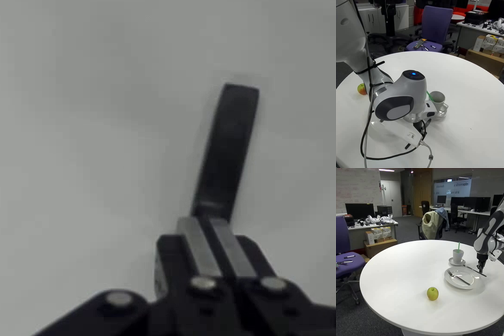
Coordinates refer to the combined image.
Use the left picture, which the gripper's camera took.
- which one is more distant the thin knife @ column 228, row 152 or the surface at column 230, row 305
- The thin knife @ column 228, row 152 is further.
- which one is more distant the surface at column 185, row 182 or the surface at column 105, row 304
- The surface at column 185, row 182 is further.
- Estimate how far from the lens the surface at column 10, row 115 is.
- Depth: 16.7 cm.
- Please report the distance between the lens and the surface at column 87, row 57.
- The surface at column 87, row 57 sits about 16.5 cm away.
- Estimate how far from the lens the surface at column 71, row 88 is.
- Its depth is about 16.6 cm.
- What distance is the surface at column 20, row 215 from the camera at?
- 17.4 cm, roughly.
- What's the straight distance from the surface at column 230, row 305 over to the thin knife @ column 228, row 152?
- Just about 6.5 cm.
